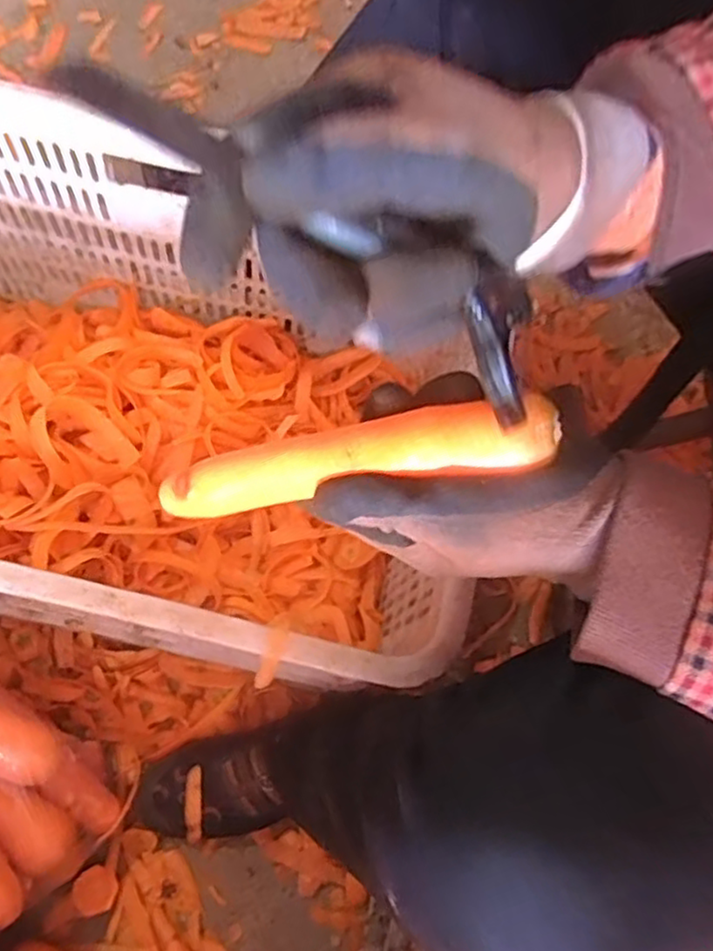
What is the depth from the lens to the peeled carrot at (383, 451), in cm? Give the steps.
Opposite edges: (160, 487), (561, 425)
Actual span parallel to the image plane ≈ 18.8 cm
Span in the image = sqrt((561 - 160)^2 + (487 - 425)^2) = 406 px
Focal length ≈ 690 px
Distance from the camera = focal length * actual span / span in the image = 690 * 18.8 / 406 = 32.0 cm
